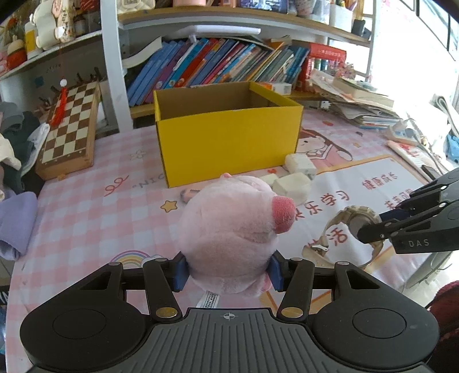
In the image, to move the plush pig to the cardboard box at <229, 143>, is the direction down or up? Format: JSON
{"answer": "up"}

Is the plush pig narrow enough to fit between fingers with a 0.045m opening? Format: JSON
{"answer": false}

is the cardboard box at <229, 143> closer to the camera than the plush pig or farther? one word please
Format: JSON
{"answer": "farther"}

